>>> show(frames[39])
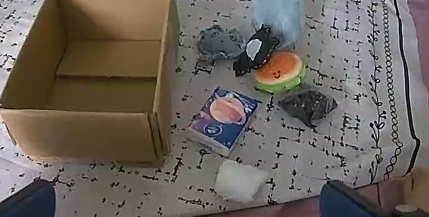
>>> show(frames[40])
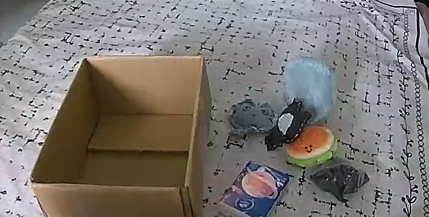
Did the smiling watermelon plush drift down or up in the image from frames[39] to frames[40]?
down
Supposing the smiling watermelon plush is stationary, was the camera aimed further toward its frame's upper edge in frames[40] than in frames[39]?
yes
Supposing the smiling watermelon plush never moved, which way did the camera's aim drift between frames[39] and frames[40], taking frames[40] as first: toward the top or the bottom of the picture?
the bottom
